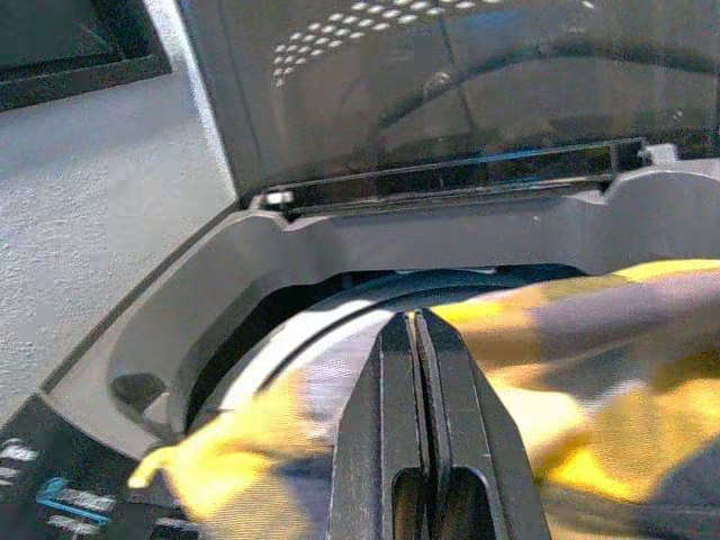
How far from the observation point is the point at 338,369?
4.49 inches

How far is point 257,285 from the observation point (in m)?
0.492

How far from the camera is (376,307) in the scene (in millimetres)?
459

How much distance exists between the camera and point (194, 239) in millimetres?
449

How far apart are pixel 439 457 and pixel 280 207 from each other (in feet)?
1.410

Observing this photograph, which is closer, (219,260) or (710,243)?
(710,243)

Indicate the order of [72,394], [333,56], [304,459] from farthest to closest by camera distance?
[333,56]
[72,394]
[304,459]

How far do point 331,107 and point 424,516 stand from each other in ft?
1.288

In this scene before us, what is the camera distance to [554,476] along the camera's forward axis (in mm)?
110

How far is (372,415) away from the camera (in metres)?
0.077

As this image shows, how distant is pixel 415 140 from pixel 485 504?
1.234 ft

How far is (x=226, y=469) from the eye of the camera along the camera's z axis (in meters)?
0.107

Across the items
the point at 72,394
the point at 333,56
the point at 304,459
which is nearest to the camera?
the point at 304,459

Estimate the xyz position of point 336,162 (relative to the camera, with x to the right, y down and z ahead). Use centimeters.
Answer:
(-2.2, -10.0, 44.4)

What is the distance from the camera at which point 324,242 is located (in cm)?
46.4

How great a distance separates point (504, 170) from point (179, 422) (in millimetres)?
329

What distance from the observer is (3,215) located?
1.311 feet

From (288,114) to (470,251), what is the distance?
216mm

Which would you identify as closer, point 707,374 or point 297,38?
point 707,374

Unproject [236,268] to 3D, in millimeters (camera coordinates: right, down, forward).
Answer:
(-127, 3, 470)

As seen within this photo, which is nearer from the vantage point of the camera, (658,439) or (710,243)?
(658,439)

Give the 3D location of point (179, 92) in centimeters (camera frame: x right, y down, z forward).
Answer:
(-21.9, -21.1, 55.2)

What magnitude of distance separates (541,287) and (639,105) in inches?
11.59
